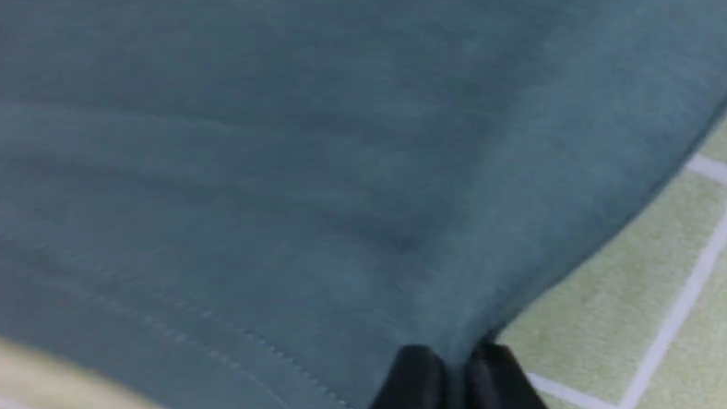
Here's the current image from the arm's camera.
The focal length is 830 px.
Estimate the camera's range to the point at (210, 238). About 14.7 cm.
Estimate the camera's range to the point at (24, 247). About 15.3 cm.
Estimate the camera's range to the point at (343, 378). About 15.3 cm.
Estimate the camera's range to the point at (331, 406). About 15.4 cm.
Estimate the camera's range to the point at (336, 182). About 13.8 cm.
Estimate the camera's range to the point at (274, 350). About 15.4 cm.
